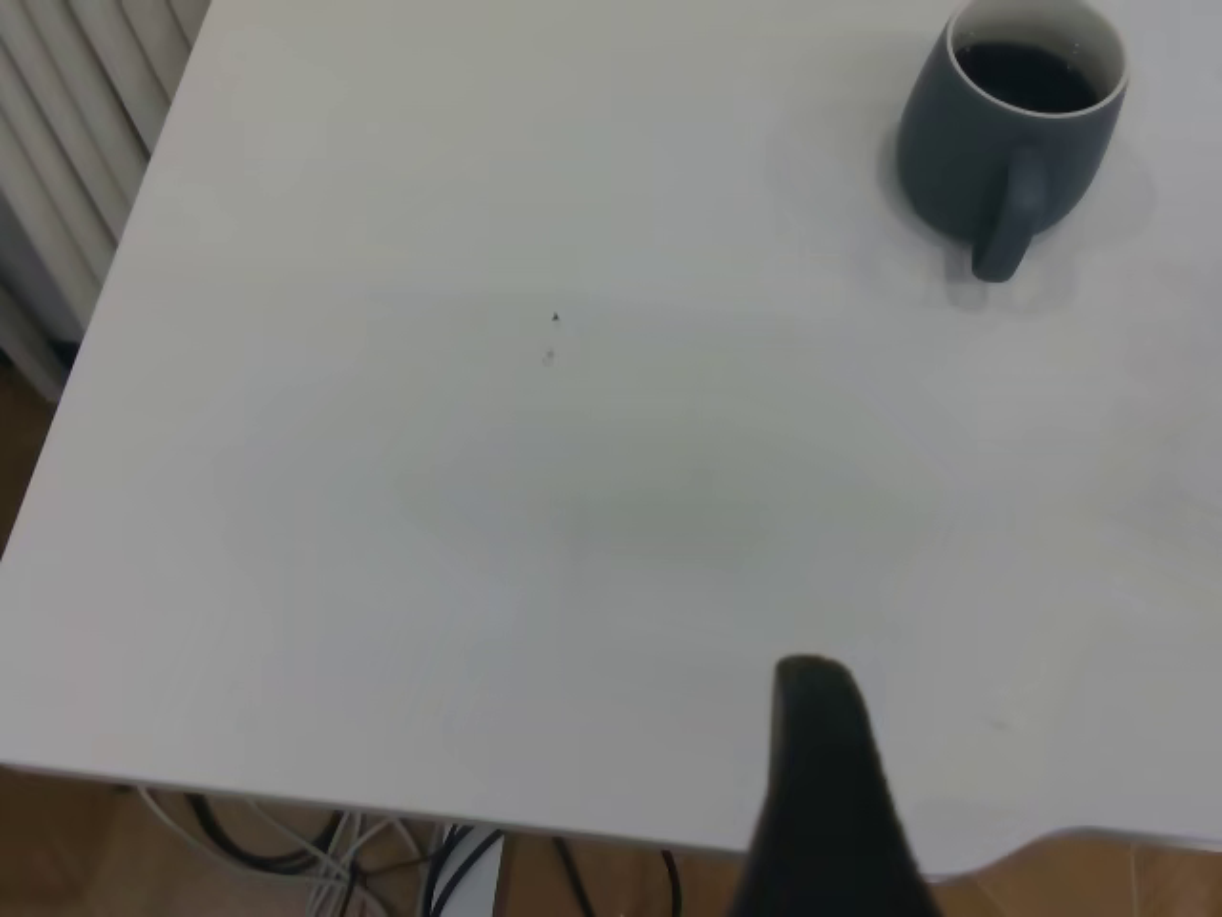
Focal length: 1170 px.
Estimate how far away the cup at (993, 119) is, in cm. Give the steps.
True span ~ 9.0 cm
Opposite edges: (918, 78), (1095, 175)
Span in pixels = sqrt((1095 - 918)**2 + (175 - 78)**2) = 202 px
Distance from the camera = focal length * true span / span in pixels = 1170 * 9.0 / 202 = 52.1 cm
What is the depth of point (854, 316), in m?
0.547
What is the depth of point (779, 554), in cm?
49.1
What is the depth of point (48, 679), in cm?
46.5
